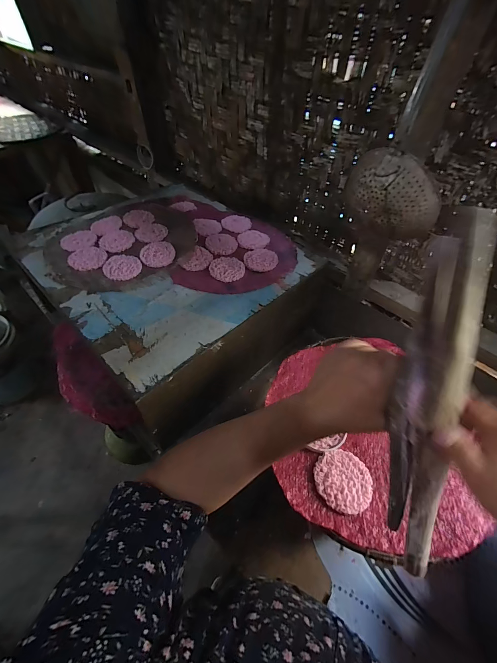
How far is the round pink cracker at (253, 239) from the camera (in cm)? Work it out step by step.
Edge pixels: (238, 241), (269, 237)
True span ≈ 8.1 cm
Apparent span = √((269 − 238)² + (241 − 237)²) = 31 px
Focal length ≈ 290 px
Depth = focal length × true span ÷ apparent span = 290 × 8.1 ÷ 31 = 75.8 cm
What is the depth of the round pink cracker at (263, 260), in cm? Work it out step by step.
Edge pixels: (243, 260), (278, 260)
True span ≈ 8.4 cm
Apparent span = 278 − 243 = 35 px
Depth = focal length × true span ÷ apparent span = 290 × 8.4 ÷ 35 = 69.6 cm
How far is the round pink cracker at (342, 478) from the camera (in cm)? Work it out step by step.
Edge pixels: (340, 448), (340, 514)
True span ≈ 9.3 cm
Apparent span = 514 − 448 = 66 px
Depth = focal length × true span ÷ apparent span = 290 × 9.3 ÷ 66 = 40.9 cm
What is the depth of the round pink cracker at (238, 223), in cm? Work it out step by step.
Edge pixels: (221, 221), (251, 226)
True span ≈ 8.4 cm
Apparent span = √((251 − 221)² + (226 − 221)²) = 30 px
Depth = focal length × true span ÷ apparent span = 290 × 8.4 ÷ 30 = 81.2 cm
